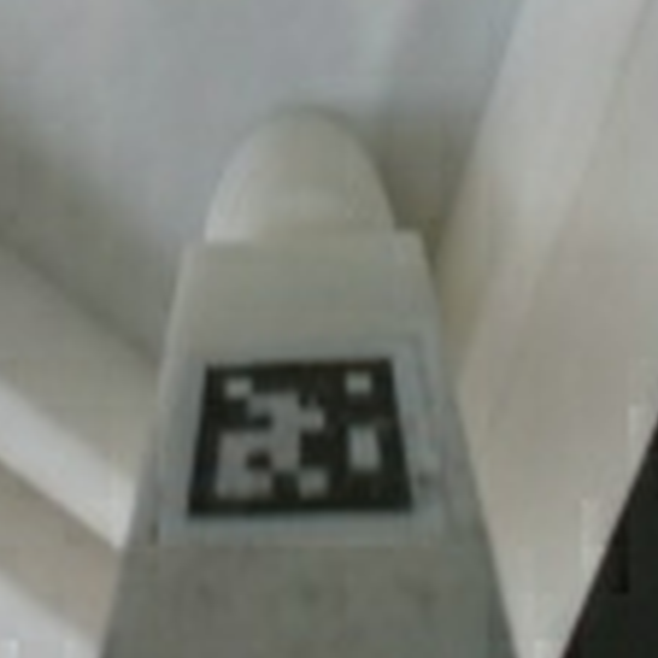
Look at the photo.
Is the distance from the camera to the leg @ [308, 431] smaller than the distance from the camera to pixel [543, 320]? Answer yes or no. Yes
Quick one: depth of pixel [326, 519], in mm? 81
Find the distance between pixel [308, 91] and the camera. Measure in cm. 14.9
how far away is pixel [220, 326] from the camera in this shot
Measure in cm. 10.4
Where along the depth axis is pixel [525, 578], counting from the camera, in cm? 14.0
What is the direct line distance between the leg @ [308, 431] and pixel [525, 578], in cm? 6.0
